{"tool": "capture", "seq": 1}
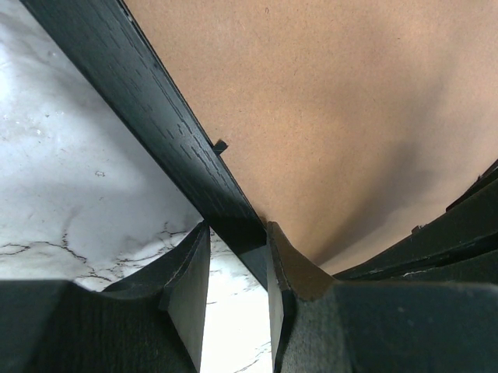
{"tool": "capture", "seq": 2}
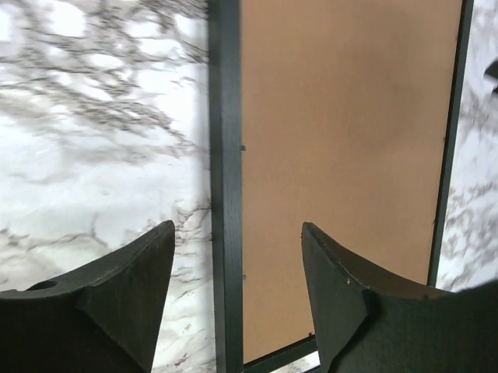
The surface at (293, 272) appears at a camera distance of 31 centimeters.
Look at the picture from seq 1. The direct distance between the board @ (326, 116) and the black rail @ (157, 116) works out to 8 centimeters.
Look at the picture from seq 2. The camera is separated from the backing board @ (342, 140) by 31 centimeters.
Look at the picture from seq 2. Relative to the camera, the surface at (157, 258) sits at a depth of 12 centimeters.
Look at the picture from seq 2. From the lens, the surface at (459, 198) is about 49 centimeters away.
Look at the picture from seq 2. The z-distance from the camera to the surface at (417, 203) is 40 centimeters.
